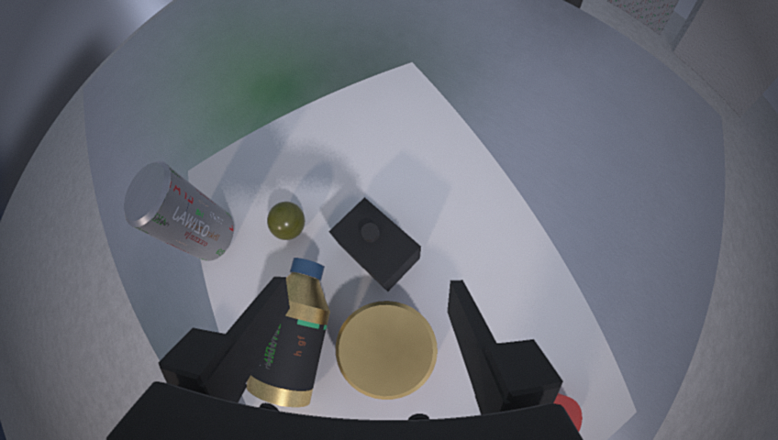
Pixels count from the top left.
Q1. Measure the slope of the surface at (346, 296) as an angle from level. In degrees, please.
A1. 0

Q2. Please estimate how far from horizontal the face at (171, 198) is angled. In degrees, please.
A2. 90

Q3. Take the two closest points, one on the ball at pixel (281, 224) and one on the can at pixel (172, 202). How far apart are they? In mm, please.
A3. 54

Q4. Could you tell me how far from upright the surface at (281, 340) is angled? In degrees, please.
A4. 81

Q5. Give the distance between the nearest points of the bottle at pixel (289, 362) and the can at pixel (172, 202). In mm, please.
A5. 91

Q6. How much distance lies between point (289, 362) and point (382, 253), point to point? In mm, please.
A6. 118

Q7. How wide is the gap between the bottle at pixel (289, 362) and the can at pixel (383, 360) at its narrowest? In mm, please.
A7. 12

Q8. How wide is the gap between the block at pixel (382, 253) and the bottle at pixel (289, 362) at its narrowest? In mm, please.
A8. 24

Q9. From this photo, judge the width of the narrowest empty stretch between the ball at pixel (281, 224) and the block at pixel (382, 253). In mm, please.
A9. 37

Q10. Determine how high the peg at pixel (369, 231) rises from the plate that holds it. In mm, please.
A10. 8

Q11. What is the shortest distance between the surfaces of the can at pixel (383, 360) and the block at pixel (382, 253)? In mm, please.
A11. 11

